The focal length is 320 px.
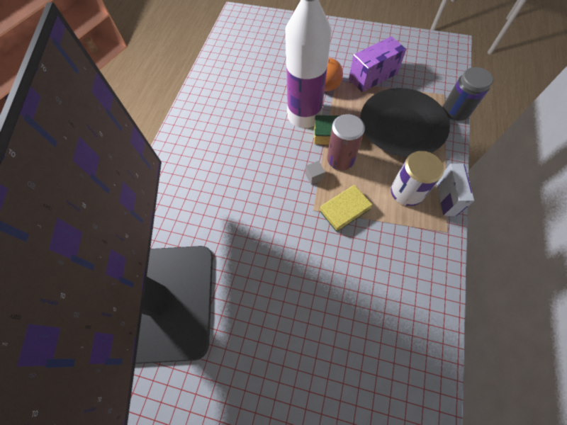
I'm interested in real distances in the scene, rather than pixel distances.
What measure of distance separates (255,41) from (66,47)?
682 mm

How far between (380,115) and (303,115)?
0.666 feet

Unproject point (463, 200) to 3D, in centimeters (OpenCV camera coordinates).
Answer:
(35.3, -2.3, 61.9)

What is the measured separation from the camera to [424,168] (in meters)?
0.610

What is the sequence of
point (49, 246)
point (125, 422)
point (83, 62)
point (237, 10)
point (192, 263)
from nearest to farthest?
point (49, 246)
point (83, 62)
point (125, 422)
point (192, 263)
point (237, 10)

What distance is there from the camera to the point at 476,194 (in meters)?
1.332

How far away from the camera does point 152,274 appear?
0.642 m

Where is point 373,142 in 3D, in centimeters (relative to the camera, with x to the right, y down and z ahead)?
(21.3, -16.6, 74.4)

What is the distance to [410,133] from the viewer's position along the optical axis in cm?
77.5

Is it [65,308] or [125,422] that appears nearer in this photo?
[65,308]

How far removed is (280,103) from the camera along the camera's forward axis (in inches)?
32.82

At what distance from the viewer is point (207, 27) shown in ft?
7.048

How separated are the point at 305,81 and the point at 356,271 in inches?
16.16

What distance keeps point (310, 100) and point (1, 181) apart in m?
0.584

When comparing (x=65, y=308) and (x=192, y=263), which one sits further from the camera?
(x=192, y=263)

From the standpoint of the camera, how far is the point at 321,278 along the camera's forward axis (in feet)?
2.094

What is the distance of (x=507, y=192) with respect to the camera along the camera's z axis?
1.106m

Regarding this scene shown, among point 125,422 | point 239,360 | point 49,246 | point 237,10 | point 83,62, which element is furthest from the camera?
point 237,10

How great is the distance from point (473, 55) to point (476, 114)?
1.564ft

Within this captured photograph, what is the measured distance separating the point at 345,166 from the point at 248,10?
0.650 meters

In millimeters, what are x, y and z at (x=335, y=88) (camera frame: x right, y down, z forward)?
(136, -325, 823)

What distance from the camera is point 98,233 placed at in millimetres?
399

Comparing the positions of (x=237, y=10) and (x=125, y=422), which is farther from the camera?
(x=237, y=10)
